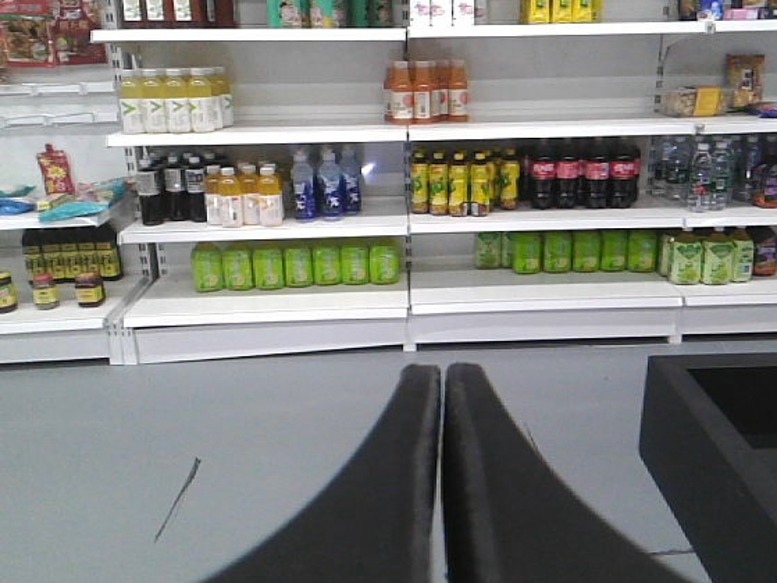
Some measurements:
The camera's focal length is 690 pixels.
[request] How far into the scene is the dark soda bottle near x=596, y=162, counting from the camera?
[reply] I'd say 228.9 cm.
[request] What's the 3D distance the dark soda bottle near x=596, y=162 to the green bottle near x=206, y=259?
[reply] Roughly 134.5 cm.
